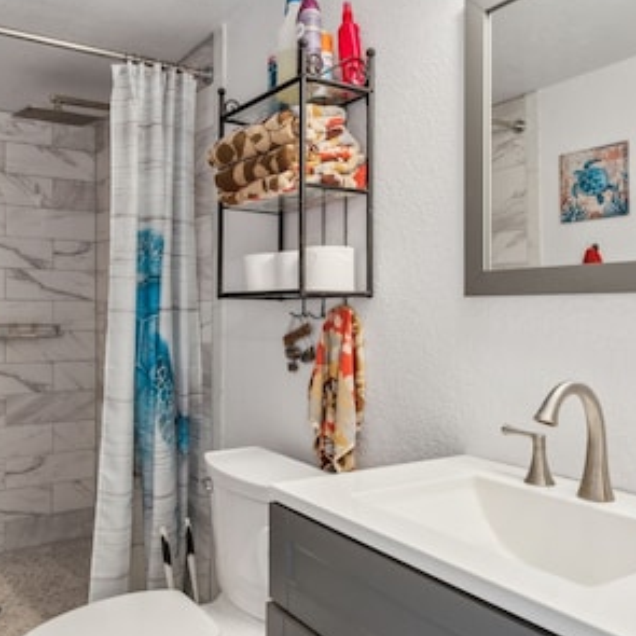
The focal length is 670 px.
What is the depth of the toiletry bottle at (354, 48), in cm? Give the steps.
Endpoints: (346, 1), (354, 85)
Actual span ~ 21.4 cm
Apparent span = sqrt((354 - 346)**2 + (85 - 1)**2) = 84 px
Depth = focal length * actual span / apparent span = 670 * 21.4 / 84 = 170.7 cm
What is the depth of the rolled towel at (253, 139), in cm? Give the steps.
Endpoints: (208, 158), (297, 122)
Actual span ~ 25.0 cm
Apparent span = sqrt((297 - 208)**2 + (158 - 122)**2) = 96 px
Depth = focal length * actual span / apparent span = 670 * 25.0 / 96 = 174.5 cm
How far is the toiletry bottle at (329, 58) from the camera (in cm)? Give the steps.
Endpoints: (327, 30), (329, 79)
Actual span ~ 12.6 cm
Apparent span = sqrt((329 - 327)**2 + (79 - 30)**2) = 49 px
Depth = focal length * actual span / apparent span = 670 * 12.6 / 49 = 172.3 cm
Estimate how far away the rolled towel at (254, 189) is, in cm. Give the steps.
Endpoints: (221, 200), (298, 179)
Actual span ~ 20.1 cm
Apparent span = sqrt((298 - 221)**2 + (200 - 179)**2) = 80 px
Depth = focal length * actual span / apparent span = 670 * 20.1 / 80 = 168.3 cm
